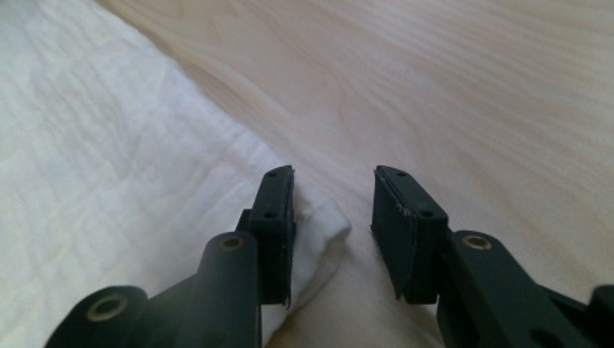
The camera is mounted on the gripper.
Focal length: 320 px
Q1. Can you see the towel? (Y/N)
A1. Y

